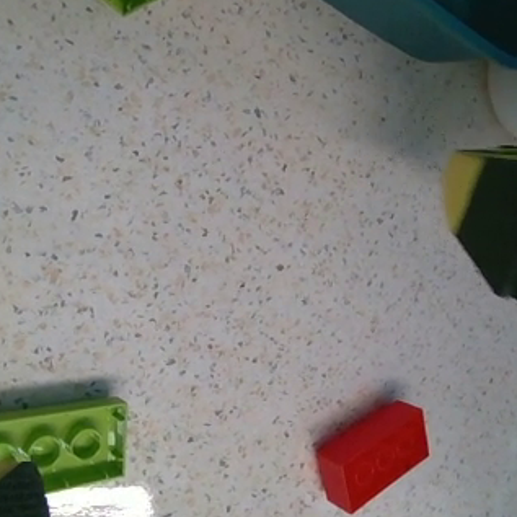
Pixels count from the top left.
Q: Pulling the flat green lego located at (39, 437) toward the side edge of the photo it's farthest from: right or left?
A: right
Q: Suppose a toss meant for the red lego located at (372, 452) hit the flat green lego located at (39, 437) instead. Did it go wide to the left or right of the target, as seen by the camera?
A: left
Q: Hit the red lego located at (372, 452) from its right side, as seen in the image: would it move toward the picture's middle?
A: yes
